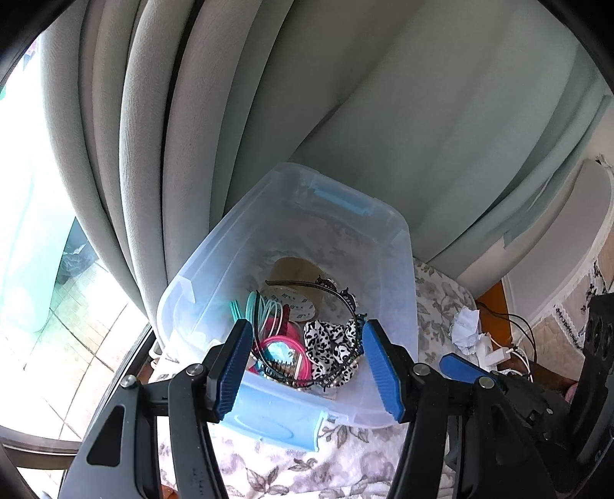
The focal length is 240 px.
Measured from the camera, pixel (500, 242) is 17.8 inches away.
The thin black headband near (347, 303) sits 10.1 inches from the camera.
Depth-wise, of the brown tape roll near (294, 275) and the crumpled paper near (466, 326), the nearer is the brown tape roll.
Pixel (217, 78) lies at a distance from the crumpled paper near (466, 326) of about 21.4 inches.
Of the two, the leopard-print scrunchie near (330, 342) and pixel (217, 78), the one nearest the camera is pixel (217, 78).
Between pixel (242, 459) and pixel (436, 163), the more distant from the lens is pixel (436, 163).
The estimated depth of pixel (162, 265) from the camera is 9.3 inches.
